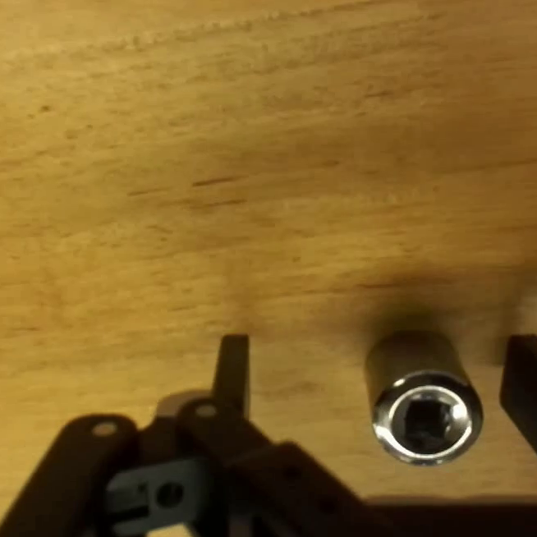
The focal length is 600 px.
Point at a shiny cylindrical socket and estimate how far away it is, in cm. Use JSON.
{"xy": [426, 405], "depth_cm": 14.8}
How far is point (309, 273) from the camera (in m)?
0.166
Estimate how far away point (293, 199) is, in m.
0.160
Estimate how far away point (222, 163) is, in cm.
15.8
